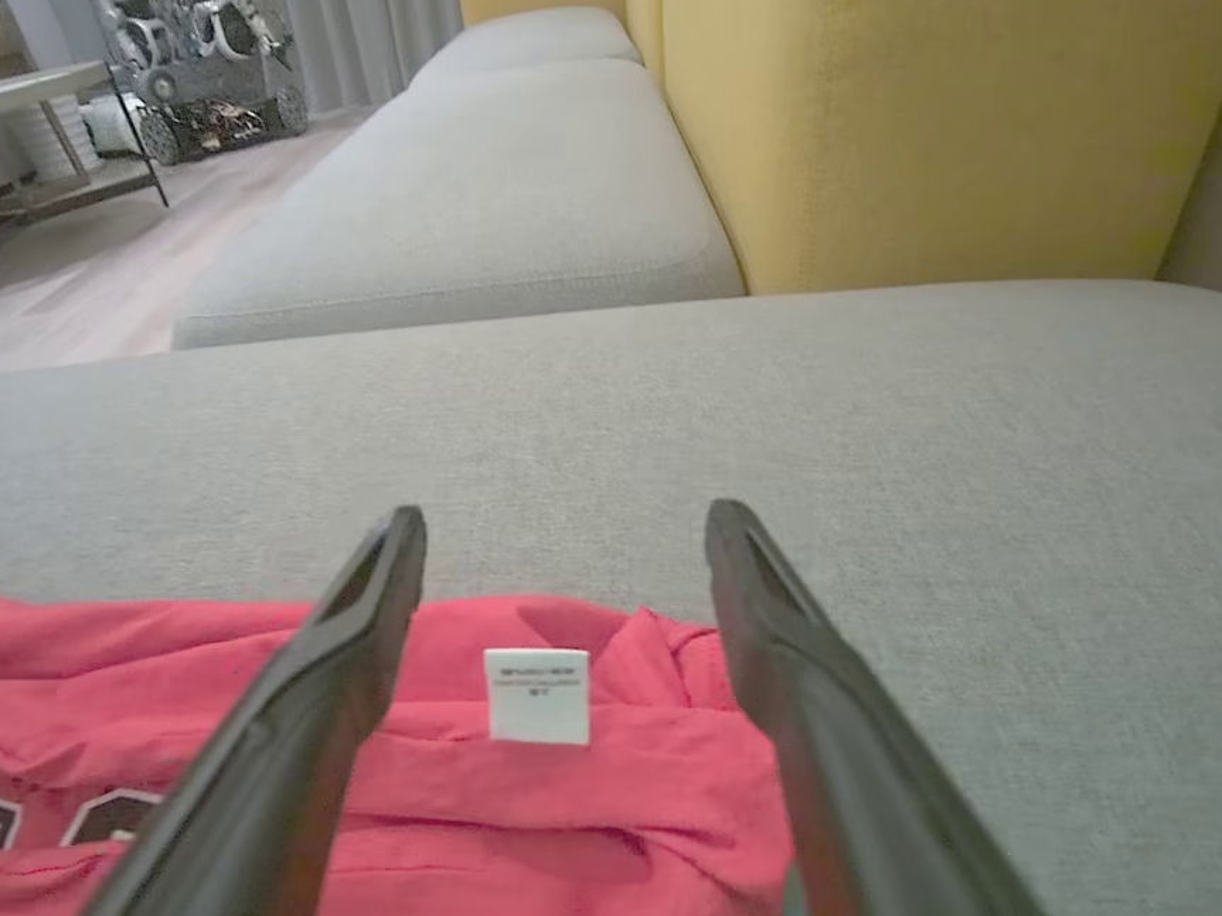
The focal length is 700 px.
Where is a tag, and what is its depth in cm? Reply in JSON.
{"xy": [535, 695], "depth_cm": 18.4}
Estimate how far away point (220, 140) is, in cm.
300.8
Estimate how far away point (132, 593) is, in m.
0.285
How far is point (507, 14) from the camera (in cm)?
256.5
